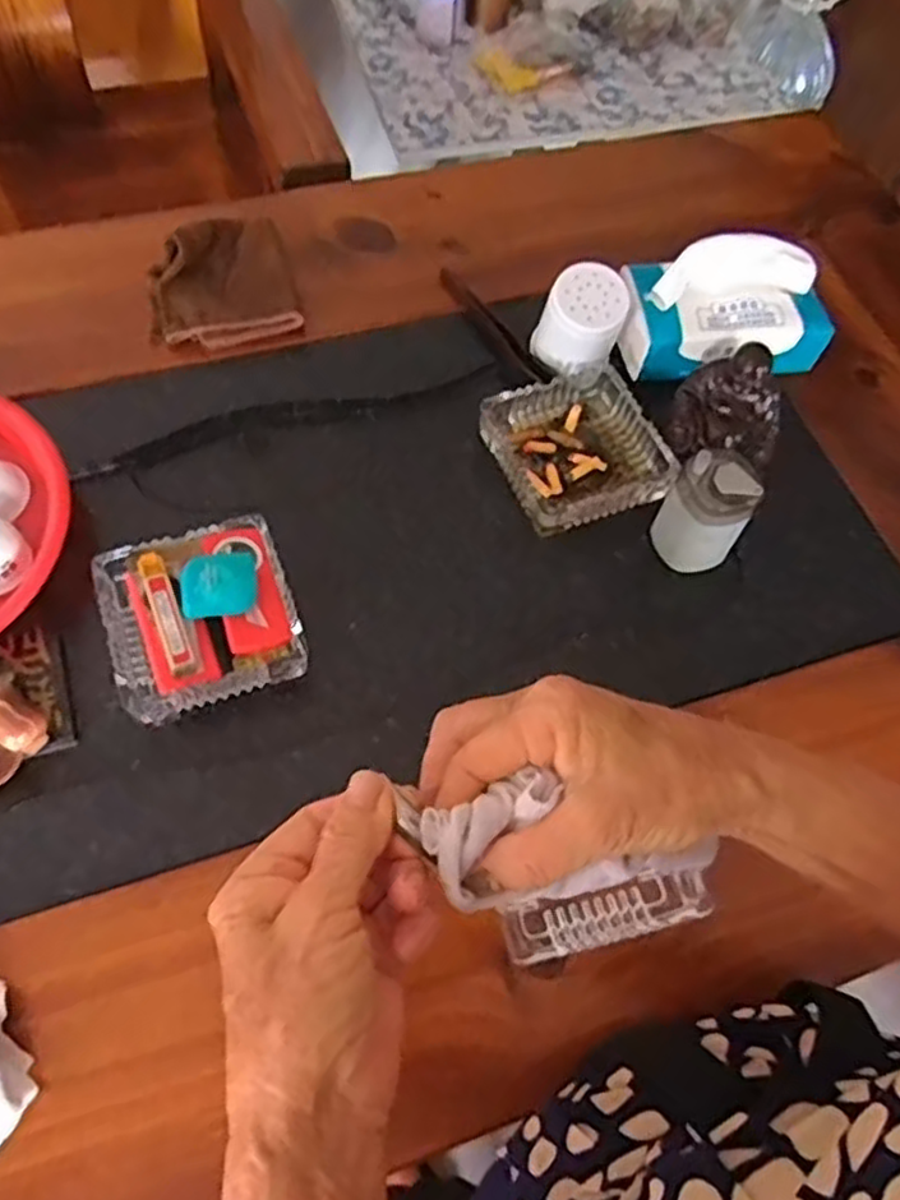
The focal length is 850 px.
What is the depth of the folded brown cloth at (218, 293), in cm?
72.9
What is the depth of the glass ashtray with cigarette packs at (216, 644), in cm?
57.1
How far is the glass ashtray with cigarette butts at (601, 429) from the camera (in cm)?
67.3
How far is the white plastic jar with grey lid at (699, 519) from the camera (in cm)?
62.0
